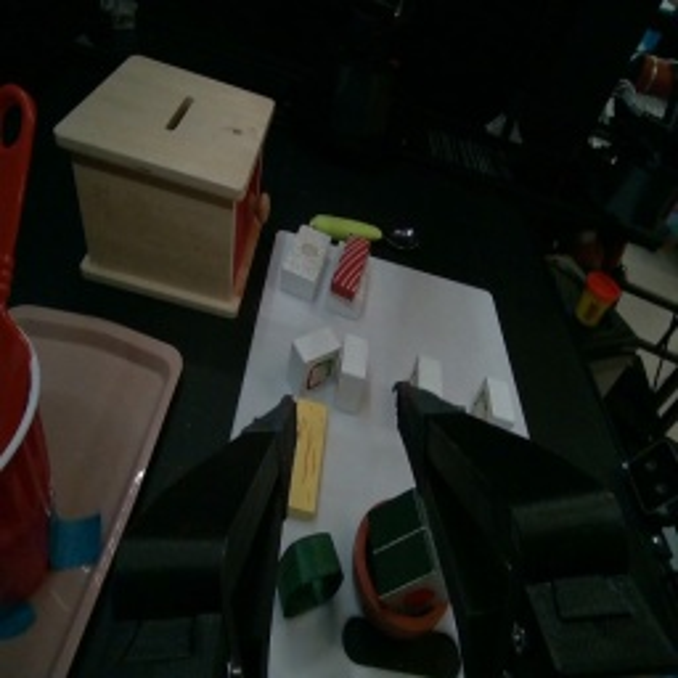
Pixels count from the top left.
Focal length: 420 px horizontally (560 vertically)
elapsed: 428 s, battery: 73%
Estimate, in the real 3D scene, the distance from the surface at <660, 133> to the surface at <377, 308>. Round it.
Answer:
Straight-line distance, the surface at <660, 133> to the surface at <377, 308>: 61 cm.
Not the pixel distance, the real one: how far is the surface at <184, 380> from the cup at pixel <22, 398>? Round it.
Answer:
As the crow flies, the surface at <184, 380> to the cup at pixel <22, 398> is 16 cm.
What's the camera depth reading for the cup at pixel <22, 398>? Round it.
Answer:
Along the camera's viewing axis, the cup at pixel <22, 398> is 19 cm out.
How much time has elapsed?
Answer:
428 s
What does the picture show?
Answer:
A black gripper reaches over a white board holding small blocks and a reddish-brown bowl, with a wooden slotted box and a pink tray nearby on a dark table.
Guess how far the surface at <544, 578> is from the lens. Round it.
Answer:
Looking through the camera, the surface at <544, 578> is about 7 cm away.
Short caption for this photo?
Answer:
Gripper over small blocks on a white board
